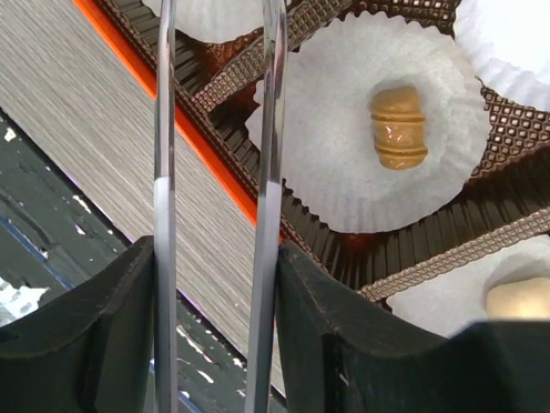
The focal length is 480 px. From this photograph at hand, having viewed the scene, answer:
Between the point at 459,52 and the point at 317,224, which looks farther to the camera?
the point at 317,224

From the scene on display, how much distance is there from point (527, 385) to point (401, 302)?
8.48 inches

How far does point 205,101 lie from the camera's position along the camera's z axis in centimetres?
17.9

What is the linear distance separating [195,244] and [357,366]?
22.3 cm

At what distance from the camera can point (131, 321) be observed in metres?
0.098

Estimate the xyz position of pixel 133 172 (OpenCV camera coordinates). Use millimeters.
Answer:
(-78, -19, 258)

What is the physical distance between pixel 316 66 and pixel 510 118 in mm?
78

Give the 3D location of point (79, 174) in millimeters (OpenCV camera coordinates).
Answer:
(-113, -18, 266)

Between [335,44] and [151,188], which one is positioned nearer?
[335,44]

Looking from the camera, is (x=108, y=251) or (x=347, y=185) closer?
(x=347, y=185)

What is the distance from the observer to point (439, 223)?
20.5 centimetres

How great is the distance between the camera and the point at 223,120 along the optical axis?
0.615ft

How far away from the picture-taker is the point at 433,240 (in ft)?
0.656

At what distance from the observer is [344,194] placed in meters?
0.225

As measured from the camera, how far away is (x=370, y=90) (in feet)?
0.665

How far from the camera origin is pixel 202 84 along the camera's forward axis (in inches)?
7.17

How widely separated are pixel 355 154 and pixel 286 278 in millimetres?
119

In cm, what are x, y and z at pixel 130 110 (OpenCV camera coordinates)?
(-7.5, -5.0, 24.0)

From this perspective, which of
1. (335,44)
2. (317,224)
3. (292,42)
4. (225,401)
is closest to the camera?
(292,42)

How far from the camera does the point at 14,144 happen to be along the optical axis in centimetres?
26.6

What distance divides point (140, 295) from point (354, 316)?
0.049m

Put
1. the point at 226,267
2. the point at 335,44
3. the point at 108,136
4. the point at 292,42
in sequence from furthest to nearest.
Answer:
the point at 226,267 > the point at 108,136 > the point at 335,44 > the point at 292,42

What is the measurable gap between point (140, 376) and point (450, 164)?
0.151 m
